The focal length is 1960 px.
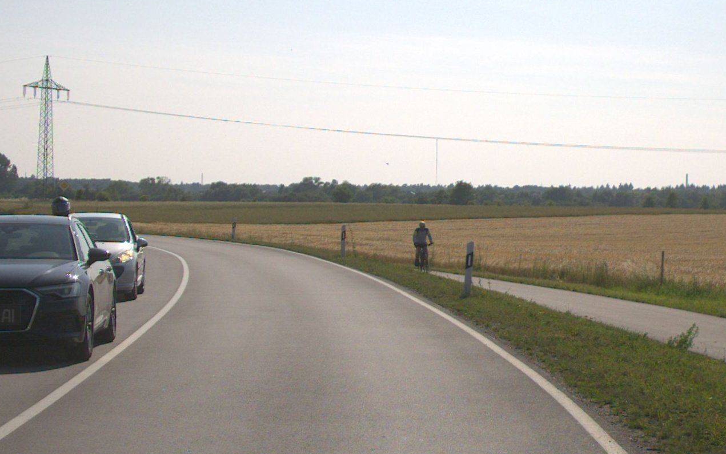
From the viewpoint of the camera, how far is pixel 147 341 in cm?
2219

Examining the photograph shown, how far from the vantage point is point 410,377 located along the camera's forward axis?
17584mm

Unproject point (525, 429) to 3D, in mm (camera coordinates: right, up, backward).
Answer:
(1119, -1381, -13449)

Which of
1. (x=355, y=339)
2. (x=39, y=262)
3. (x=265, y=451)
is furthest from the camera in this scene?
(x=355, y=339)

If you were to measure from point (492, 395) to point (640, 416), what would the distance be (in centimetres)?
192

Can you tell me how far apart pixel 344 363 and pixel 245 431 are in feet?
18.3

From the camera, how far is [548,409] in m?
14.8

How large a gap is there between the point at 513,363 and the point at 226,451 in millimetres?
7040

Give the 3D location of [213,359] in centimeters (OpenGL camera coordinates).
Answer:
(-148, -131, -1949)

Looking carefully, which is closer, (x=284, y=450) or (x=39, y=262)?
(x=284, y=450)

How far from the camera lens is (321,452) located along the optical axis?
39.9 feet

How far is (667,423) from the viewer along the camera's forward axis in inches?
547

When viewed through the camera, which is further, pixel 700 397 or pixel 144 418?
pixel 700 397

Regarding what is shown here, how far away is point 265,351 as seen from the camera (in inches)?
800

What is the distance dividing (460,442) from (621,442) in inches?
41.1

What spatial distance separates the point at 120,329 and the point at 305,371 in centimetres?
496

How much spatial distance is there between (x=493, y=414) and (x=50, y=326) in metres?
6.07

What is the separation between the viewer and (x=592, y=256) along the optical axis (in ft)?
200

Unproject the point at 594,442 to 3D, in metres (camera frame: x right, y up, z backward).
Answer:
(1.53, -1.41, -12.82)

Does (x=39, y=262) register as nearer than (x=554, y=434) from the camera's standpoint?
No

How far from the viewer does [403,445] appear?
1250 centimetres

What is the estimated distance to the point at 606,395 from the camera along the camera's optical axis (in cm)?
1579

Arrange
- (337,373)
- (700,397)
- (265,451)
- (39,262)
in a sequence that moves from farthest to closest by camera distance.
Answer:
(39,262) → (337,373) → (700,397) → (265,451)
